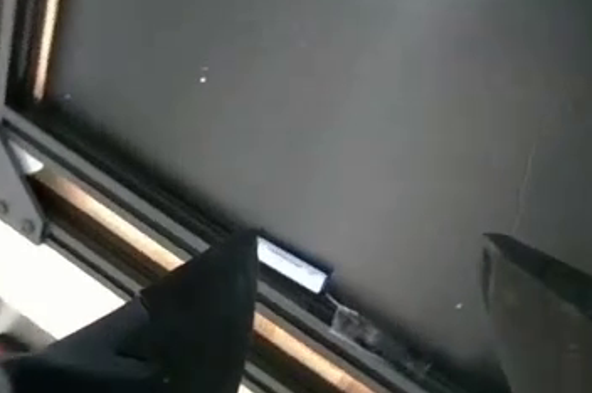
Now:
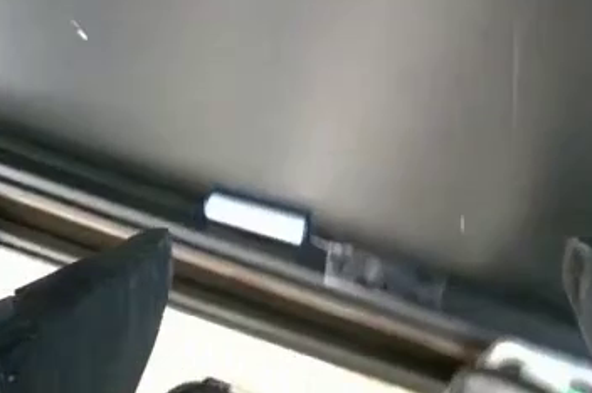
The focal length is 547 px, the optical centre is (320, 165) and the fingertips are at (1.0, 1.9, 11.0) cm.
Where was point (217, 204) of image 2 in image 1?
[258, 244]
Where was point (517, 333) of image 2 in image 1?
out of view
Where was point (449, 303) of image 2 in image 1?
[431, 381]
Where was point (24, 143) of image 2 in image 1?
[114, 156]
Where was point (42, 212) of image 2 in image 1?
[99, 219]
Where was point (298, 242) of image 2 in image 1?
[316, 291]
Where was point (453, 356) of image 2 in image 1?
out of view
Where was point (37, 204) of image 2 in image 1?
[100, 210]
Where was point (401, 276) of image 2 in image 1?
[394, 346]
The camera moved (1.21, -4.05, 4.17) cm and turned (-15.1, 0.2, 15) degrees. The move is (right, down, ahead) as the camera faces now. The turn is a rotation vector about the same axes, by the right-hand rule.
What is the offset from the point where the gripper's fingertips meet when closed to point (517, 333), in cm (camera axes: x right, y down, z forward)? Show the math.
In image 1: out of view, so can't triangulate
Depth ~ 21.7 cm
Right of the camera = (x - centre x) * depth / focal length = (517 - 320) * 21.7 / 547 = 7.8 cm
Down from the camera = (y - centre y) * depth / focal length = (333 - 165) * 21.7 / 547 = 6.7 cm
From the fingertips = (right, down, depth) - fingertips = (7.8, 6.7, 21.7) - (1.0, 1.9, 11.0) = (6.8, 4.8, 10.7) cm
Between the fingers? no
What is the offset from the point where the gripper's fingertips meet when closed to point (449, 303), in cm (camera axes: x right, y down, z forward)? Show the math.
In image 1: (431, 381)
Lens distortion: small
With the camera's turn undone = (431, 381) rotated by (15.1, -0.2, -15) degrees = (454, 195)
Shift in y = 195 - 303 = -108 px
Pixels from centre = 195 - 165 = 30 px
Depth = (focal length * move down - pixels from centre * move ahead) / shift = (547 * (-4.05) - 30 * 4.17) / (-108) = (-2215.35 - 125.1) / (-108) = -2340.45 / (-108) = 21.7 cm
Right of the camera = (x - centre x) * depth / focal length = (449 - 320) * 21.7 / 547 = 5.1 cm
Down from the camera = (y - centre y) * depth / focal length = (303 - 165) * 21.7 / 547 = 5.5 cm
From the fingertips = (right, down, depth) - fingertips = (5.1, 5.5, 21.7) - (1.0, 1.9, 11.0) = (4.1, 3.6, 10.7) cm
Between the fingers? no
